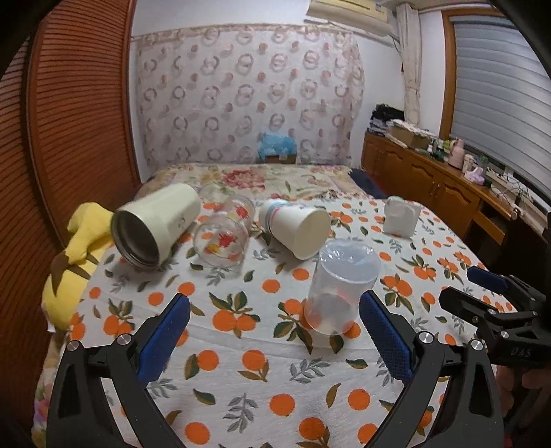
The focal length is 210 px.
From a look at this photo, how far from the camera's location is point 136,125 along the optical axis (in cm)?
161.0

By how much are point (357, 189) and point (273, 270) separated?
1.120 meters

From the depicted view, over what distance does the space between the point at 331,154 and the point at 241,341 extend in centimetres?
223.5

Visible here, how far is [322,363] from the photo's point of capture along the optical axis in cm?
16.6

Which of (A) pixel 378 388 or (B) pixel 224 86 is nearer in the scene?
(A) pixel 378 388

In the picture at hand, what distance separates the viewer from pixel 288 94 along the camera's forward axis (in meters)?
1.748

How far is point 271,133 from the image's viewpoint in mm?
1969

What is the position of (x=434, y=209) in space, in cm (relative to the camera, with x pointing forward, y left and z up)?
(121.7, -116.1, 18.4)

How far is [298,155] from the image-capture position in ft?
6.883

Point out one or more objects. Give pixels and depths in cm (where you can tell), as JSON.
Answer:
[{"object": "clear plastic cup", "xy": [339, 286]}, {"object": "orange-print cloth", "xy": [241, 365], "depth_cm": 16.3}]

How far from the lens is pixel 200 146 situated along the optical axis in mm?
1921

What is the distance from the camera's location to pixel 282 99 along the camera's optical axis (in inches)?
69.89

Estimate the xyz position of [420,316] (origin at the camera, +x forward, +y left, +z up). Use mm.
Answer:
(201, -178, -100)

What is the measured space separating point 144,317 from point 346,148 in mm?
2330

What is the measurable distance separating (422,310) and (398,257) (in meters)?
0.101

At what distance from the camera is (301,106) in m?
1.824

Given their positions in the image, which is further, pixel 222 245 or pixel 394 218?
pixel 394 218

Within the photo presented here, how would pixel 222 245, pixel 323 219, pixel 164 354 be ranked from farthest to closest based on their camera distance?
pixel 222 245 → pixel 323 219 → pixel 164 354
